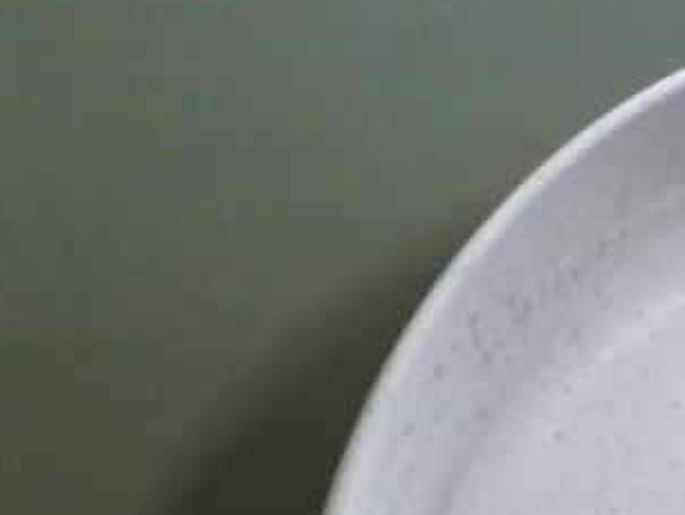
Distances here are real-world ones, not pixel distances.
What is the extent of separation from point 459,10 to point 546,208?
44 mm

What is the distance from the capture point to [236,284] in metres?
0.179

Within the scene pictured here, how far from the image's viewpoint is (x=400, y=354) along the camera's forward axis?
0.539 feet

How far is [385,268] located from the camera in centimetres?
18.6

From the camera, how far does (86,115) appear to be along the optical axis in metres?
0.172

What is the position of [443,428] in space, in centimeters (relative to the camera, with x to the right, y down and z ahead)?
(1.6, 2.7, 17.0)

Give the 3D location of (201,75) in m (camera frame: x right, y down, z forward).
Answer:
(-0.024, -0.031, 0.178)

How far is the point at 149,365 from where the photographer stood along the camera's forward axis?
17.5 cm

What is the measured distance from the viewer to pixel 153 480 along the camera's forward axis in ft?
0.573

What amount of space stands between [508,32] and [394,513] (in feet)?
0.288

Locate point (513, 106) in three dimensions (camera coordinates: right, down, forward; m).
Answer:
(0.031, -0.027, 0.193)

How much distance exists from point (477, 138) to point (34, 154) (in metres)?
0.078

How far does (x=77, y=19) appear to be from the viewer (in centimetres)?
17.2

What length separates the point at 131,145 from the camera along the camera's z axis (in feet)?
0.572

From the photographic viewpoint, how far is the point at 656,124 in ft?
0.563

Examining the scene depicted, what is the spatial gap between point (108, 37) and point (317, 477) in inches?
3.30

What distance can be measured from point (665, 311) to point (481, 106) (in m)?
0.047

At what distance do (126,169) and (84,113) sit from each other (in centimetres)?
1.2
